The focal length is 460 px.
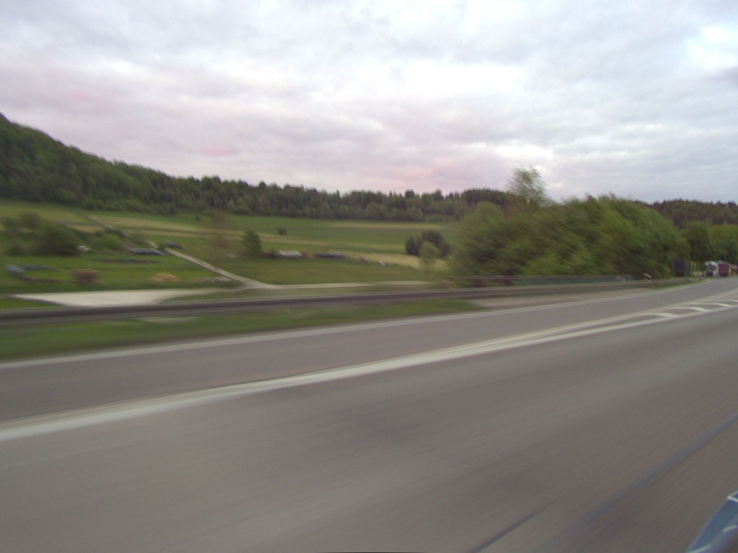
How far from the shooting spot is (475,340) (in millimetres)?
9763

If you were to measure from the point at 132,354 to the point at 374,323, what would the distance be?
6.30 meters

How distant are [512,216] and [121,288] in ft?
185

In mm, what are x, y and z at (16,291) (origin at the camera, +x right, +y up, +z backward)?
(-46526, -1974, -61064)

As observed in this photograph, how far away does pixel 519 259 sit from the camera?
4658 centimetres

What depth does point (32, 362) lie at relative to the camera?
7.25m

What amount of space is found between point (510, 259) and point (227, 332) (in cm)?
4045

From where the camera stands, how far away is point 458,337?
1015 cm

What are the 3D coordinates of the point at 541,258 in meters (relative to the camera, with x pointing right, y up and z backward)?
(16.14, 1.65, -42.64)

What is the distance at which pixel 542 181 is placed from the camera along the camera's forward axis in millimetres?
61398

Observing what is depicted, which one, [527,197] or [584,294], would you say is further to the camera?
[527,197]

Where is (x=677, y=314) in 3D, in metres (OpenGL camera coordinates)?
(11.10, -1.30, -16.37)

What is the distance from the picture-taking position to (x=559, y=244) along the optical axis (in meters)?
45.3

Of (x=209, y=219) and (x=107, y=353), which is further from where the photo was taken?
(x=209, y=219)

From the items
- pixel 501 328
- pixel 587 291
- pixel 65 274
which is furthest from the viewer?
pixel 65 274

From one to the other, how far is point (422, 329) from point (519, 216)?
41.3 meters

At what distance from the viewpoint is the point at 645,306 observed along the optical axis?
19240 millimetres

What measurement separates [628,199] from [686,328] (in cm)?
4701

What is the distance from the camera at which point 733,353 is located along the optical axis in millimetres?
8423

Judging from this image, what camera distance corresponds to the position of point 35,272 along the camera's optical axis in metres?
78.2

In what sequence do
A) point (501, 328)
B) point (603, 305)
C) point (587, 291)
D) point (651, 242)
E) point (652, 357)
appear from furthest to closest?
1. point (651, 242)
2. point (587, 291)
3. point (603, 305)
4. point (501, 328)
5. point (652, 357)

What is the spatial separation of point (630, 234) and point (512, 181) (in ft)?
66.7

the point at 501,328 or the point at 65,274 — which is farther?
the point at 65,274
